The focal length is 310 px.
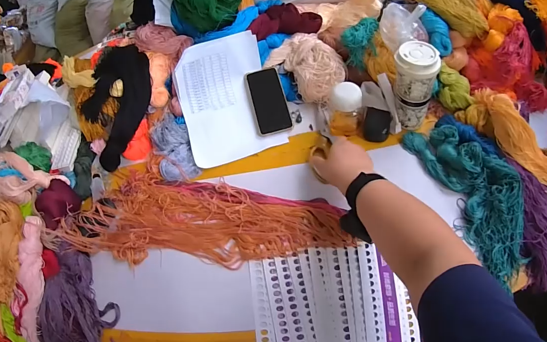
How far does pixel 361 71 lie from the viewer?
25.76 inches

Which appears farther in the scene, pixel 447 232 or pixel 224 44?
pixel 224 44

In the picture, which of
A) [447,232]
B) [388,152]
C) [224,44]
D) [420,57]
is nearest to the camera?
[447,232]

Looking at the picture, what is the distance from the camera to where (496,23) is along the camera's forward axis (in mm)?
559

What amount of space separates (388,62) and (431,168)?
0.823ft

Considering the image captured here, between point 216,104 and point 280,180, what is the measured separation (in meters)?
0.248

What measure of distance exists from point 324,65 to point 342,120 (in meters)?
0.130

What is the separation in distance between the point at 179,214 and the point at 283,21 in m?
0.513

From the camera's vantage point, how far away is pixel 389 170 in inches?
22.82

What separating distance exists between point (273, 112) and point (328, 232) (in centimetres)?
30.4

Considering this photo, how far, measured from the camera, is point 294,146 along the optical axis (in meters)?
0.653

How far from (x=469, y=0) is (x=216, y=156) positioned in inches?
30.07

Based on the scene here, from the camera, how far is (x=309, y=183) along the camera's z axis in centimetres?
59.6

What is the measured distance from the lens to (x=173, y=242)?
579 mm

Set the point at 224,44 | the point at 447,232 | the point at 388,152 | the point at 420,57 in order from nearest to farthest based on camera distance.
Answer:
the point at 447,232 < the point at 420,57 < the point at 388,152 < the point at 224,44

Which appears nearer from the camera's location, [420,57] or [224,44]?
[420,57]

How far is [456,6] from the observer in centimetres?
58.3

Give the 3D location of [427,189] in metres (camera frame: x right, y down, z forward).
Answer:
(0.294, 0.043, 0.539)

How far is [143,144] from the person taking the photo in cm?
72.5

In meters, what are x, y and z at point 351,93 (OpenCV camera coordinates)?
(0.153, -0.149, 0.574)

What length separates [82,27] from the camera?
2035 millimetres

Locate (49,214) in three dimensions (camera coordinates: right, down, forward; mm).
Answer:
(-510, 118, 566)

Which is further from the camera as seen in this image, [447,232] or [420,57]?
[420,57]
